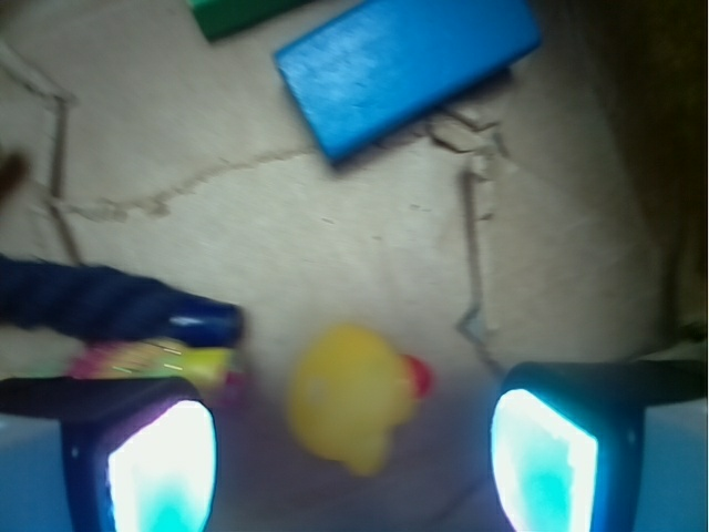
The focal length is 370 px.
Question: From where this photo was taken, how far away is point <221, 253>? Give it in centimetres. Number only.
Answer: 9.8

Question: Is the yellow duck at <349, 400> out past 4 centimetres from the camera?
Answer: yes

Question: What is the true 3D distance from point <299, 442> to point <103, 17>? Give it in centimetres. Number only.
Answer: 13.4

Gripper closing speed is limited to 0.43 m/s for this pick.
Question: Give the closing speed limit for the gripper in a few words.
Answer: 0.43 m/s

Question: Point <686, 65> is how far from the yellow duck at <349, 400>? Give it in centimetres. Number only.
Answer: 13.0

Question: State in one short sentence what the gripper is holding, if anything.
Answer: The gripper is not holding anything.

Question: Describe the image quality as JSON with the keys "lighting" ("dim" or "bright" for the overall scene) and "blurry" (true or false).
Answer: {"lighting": "dim", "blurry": true}

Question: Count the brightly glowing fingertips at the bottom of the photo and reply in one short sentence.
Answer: There are two brightly glowing fingertips.

